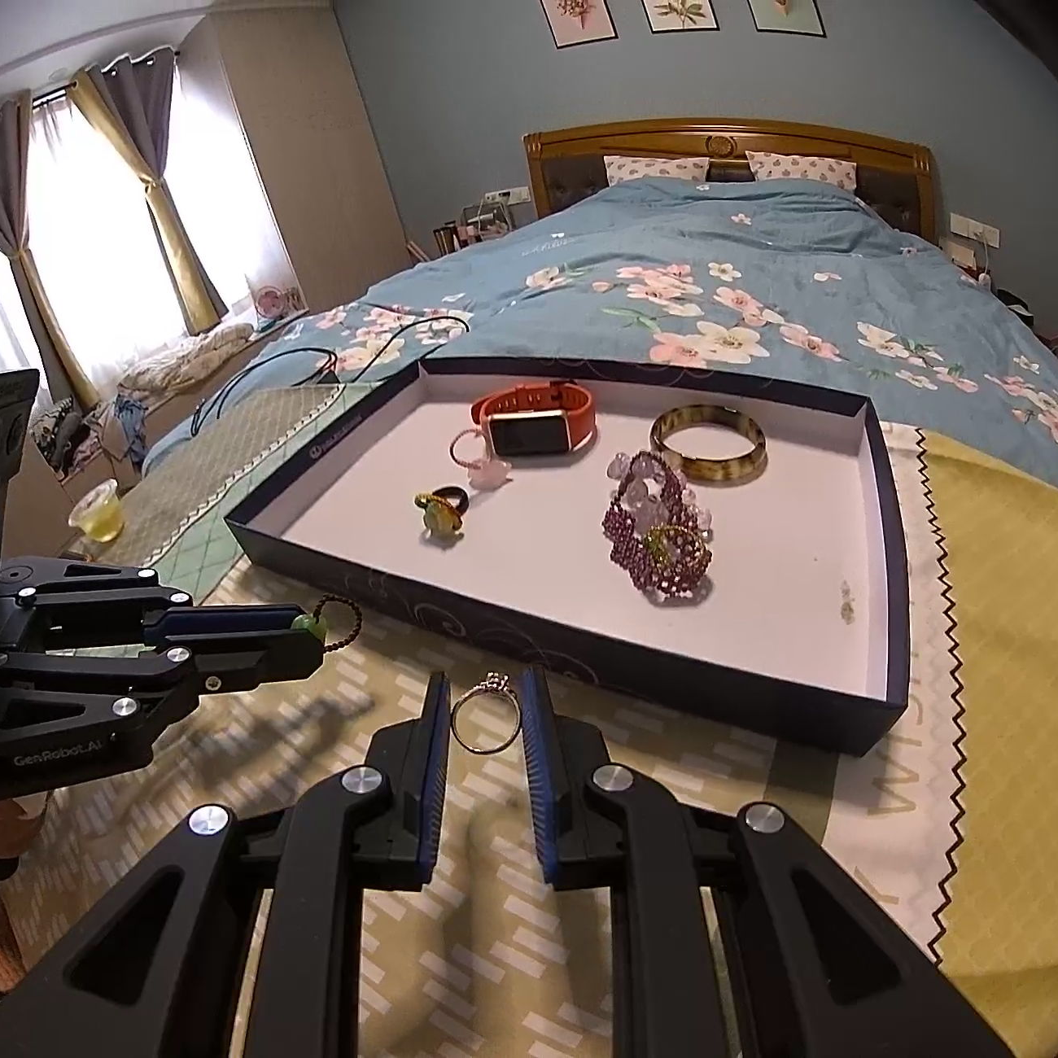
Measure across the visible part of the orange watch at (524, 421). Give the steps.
Physical size ≈ 6.2 cm
Opposite edges: (481, 427), (595, 412)
Size in the image = √((595 − 481)² + (427 − 412)²) = 115 px
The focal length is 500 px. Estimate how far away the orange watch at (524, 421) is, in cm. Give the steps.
Distance from the camera = focal length × physical size / size in the image = 500 × 6.2 / 115 = 27.0 cm
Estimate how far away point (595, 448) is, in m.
0.260
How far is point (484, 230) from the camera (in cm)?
213.5
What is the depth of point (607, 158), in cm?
153.7
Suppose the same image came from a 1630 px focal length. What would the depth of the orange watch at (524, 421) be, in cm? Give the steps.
Distance from the camera = focal length × physical size / size in the image = 1630 × 6.2 / 115 = 87.9 cm
